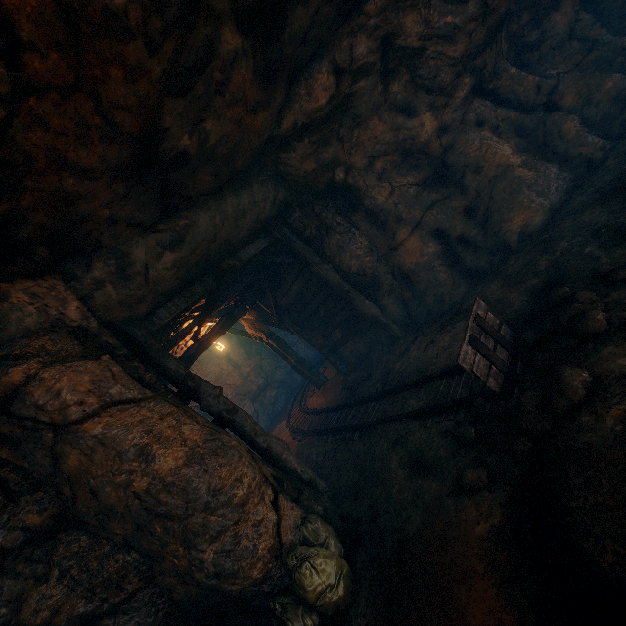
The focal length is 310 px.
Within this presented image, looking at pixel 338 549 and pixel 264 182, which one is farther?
pixel 264 182

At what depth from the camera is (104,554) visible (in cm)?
363

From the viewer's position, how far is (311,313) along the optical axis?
913 cm

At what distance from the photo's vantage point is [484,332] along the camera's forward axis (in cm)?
373

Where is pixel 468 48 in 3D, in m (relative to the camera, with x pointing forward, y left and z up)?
(6.09, -3.02, 5.15)

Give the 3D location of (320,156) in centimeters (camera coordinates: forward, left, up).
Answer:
(675, -16, 338)

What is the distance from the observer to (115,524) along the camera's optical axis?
12.0ft

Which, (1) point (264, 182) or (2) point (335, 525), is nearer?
(2) point (335, 525)

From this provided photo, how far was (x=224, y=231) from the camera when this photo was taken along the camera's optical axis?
621cm

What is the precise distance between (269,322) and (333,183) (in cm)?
493

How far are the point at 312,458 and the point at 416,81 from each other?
8.47 metres

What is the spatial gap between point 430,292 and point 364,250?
1.90 metres

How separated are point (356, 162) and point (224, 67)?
162 inches

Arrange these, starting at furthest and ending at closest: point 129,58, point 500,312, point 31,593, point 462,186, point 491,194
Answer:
1. point 462,186
2. point 491,194
3. point 500,312
4. point 31,593
5. point 129,58

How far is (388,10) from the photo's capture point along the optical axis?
5.34m

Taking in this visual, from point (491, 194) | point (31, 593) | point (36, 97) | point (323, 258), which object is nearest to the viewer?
point (36, 97)

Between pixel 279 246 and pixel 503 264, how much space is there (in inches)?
196

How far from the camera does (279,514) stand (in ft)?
13.1

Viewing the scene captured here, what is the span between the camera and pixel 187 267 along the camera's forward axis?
18.9 feet

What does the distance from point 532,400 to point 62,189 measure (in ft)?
16.3

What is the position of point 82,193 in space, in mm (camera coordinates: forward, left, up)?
(3273, 2409, 1253)

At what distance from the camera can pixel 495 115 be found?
269 inches
